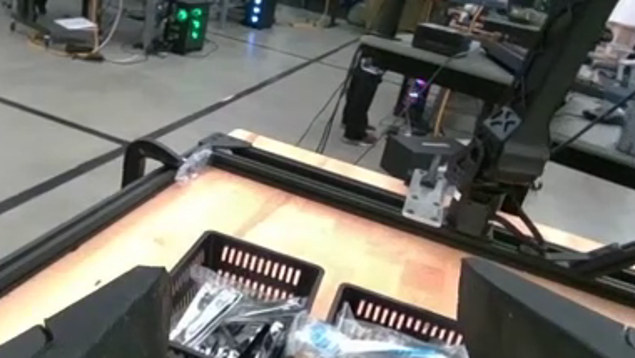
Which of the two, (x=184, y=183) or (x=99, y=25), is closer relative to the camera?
(x=184, y=183)

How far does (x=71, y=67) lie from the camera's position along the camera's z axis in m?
3.772

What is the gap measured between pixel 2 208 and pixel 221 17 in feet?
14.681

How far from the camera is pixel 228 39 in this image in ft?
18.205

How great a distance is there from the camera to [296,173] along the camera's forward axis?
770 mm

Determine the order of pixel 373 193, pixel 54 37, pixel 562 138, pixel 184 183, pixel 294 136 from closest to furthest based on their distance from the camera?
pixel 184 183, pixel 373 193, pixel 562 138, pixel 294 136, pixel 54 37

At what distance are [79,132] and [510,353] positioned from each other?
3.024 m

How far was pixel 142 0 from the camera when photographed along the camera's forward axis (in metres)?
4.833

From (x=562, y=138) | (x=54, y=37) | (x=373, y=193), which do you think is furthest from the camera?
(x=54, y=37)

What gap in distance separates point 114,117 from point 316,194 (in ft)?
8.828

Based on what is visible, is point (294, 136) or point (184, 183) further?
point (294, 136)

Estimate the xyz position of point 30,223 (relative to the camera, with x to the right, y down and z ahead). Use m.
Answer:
(-1.097, 0.170, 1.967)

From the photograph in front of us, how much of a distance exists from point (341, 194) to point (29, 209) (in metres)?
1.774

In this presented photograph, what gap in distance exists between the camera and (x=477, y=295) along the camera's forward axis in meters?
0.099

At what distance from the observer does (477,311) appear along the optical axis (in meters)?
0.099

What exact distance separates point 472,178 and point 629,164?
1.799ft

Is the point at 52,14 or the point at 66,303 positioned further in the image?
the point at 52,14

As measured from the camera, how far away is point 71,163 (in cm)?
247.8

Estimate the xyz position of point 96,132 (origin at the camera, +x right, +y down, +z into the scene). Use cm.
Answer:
(-121.1, -25.1, 285.0)

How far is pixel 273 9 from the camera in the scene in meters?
6.104

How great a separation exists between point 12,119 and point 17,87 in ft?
1.814

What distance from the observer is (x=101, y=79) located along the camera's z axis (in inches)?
145.33

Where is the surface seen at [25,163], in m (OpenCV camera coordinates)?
(-1.350, -0.074, 2.377)
